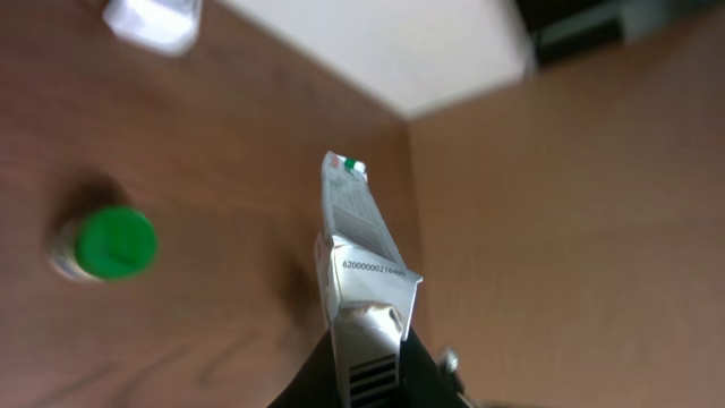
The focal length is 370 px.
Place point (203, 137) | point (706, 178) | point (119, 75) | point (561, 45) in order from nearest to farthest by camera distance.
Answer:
point (119, 75) → point (203, 137) → point (706, 178) → point (561, 45)

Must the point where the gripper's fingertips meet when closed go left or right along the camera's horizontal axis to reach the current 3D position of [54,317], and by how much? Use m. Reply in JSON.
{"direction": "left", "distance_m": 0.302}

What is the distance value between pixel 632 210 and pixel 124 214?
0.920m

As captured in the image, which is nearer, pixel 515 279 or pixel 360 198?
pixel 360 198

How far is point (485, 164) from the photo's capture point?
0.986 meters

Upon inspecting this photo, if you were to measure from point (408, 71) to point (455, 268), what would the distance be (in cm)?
52.6

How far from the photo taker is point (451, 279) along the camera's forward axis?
1.006 m

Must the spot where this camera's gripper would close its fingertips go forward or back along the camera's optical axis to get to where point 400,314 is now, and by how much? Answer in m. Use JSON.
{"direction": "back", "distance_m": 0.019}

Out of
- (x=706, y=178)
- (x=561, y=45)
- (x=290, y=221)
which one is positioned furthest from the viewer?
(x=561, y=45)

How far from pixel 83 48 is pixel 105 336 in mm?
323

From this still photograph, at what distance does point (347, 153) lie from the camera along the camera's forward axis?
2.752 feet

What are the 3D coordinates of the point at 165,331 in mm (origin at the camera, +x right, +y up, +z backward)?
(-240, -153, -439)

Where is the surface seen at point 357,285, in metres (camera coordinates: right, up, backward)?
(-0.002, -0.016, -0.073)

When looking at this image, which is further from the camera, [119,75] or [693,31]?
[693,31]

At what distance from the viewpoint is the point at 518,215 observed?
92.4 cm

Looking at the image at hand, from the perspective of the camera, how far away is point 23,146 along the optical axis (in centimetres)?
35.7

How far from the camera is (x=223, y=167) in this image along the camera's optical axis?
55.0 centimetres

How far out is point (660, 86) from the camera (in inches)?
30.83

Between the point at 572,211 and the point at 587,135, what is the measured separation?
0.592 ft

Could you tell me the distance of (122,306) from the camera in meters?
0.406

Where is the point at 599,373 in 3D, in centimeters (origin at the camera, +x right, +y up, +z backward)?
(50.8, -36.6, -78.9)

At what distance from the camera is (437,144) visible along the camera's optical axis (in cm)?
107.2

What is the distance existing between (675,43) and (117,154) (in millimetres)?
1055

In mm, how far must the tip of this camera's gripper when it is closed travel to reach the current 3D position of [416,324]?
926

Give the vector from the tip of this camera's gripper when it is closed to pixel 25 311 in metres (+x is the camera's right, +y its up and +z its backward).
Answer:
(-0.315, -0.065, -0.243)

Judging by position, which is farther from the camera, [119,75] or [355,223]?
[119,75]

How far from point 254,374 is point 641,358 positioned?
2.521ft
